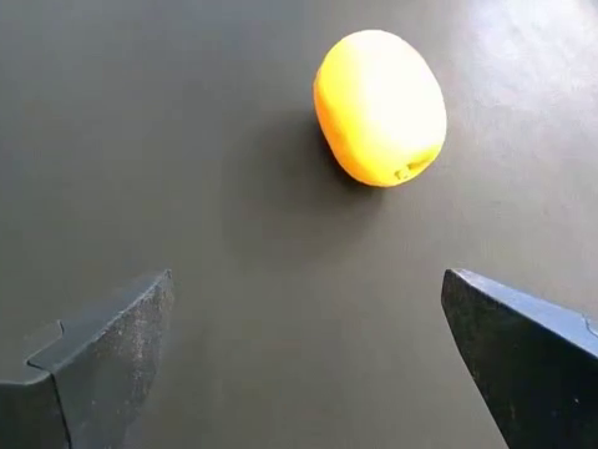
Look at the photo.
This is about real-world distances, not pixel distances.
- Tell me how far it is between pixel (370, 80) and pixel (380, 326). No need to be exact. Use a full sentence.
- Measured point to point, pixel (370, 80) and pixel (380, 326) are 11 cm apart.
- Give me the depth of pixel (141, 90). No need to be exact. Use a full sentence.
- Relative to the camera, pixel (141, 90) sits at a depth of 22 cm.
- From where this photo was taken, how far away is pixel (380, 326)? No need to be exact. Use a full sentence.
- The depth of pixel (380, 326) is 19 cm.
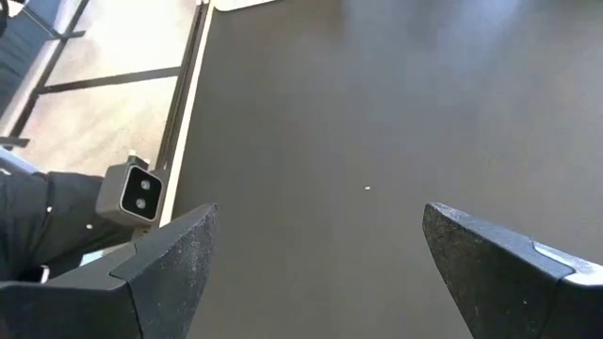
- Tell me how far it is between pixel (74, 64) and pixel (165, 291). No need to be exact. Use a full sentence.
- Measured point to point, pixel (74, 64) and pixel (165, 291) are 253 cm apart.
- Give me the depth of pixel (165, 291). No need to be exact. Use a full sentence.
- Relative to the camera, pixel (165, 291) sits at a depth of 7 cm.
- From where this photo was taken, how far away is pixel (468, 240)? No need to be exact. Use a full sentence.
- The depth of pixel (468, 240) is 8 cm.
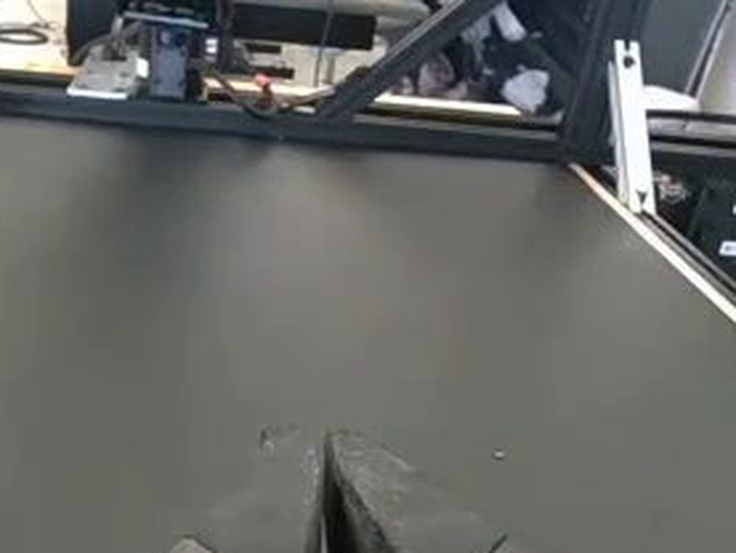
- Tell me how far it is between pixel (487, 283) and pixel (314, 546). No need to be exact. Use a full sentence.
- Measured point to point, pixel (487, 283) and pixel (314, 546) are 46 cm apart.
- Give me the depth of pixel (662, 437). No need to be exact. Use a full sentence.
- Relative to the camera, pixel (662, 437) sits at a depth of 41 cm.
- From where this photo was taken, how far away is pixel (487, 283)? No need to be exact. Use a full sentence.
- The depth of pixel (487, 283) is 53 cm.
